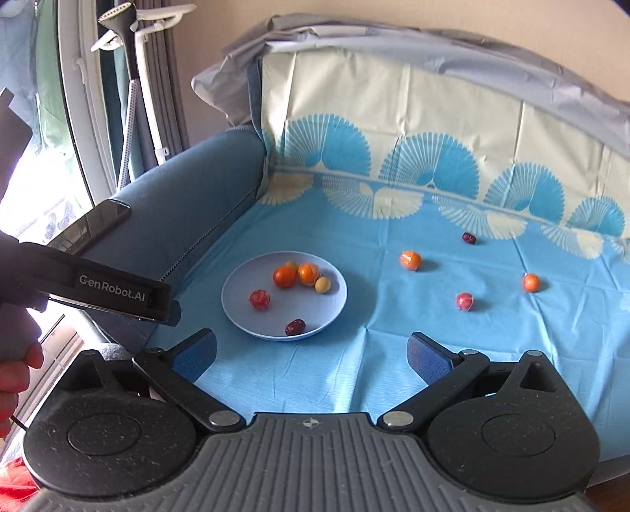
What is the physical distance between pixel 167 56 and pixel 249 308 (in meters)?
1.049

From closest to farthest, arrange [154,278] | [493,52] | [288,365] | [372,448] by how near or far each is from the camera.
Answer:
[372,448]
[288,365]
[154,278]
[493,52]

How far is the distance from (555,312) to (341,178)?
61.5 cm

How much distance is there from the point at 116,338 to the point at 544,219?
3.322 ft

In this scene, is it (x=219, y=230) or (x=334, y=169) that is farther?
(x=334, y=169)

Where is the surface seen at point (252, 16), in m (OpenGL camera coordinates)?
(-0.203, 0.826, -0.711)

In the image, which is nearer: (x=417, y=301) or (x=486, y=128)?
(x=417, y=301)

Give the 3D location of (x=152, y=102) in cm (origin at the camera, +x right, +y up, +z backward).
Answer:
(-51.0, 51.4, -73.3)

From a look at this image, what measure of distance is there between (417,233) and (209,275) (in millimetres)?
439

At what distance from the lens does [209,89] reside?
0.721 meters

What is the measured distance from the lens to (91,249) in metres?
0.337

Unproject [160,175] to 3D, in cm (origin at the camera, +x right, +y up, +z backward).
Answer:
(-30.2, 17.5, -51.1)

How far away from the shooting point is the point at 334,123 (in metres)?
0.708

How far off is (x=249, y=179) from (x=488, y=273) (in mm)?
592

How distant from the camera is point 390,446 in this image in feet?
0.159

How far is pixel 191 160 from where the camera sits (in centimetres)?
58.6

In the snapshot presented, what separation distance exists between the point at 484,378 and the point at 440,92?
29.65 inches

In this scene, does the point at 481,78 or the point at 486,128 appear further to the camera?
the point at 486,128

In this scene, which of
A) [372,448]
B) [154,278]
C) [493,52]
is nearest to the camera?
[372,448]

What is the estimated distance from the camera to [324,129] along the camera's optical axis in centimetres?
72.1

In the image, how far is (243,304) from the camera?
0.452 m

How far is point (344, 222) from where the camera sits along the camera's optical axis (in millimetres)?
658

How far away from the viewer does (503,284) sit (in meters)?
0.482
